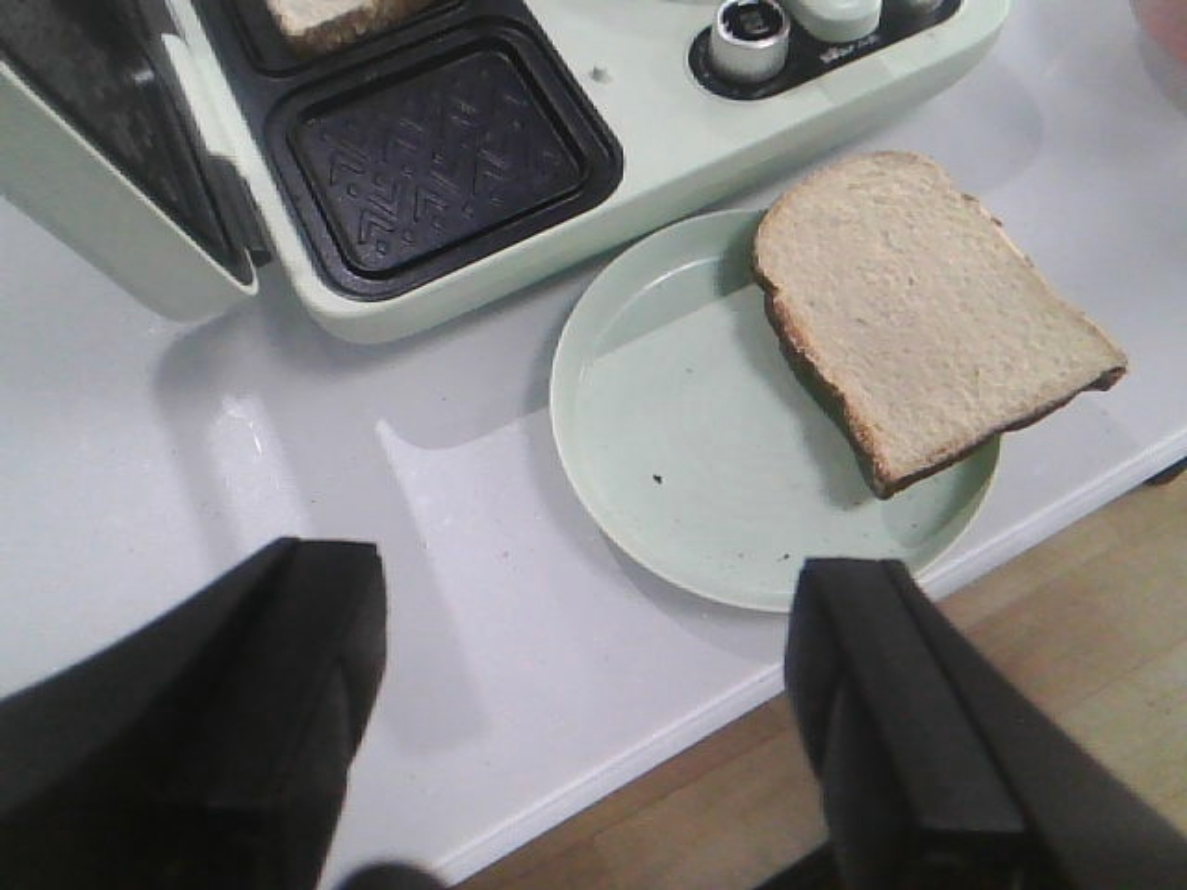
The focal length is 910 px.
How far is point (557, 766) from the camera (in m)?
0.339
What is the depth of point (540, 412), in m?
0.402
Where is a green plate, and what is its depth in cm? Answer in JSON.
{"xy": [701, 458], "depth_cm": 38.7}
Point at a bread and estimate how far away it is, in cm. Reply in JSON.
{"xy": [904, 297], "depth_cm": 38.8}
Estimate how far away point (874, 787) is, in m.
0.082
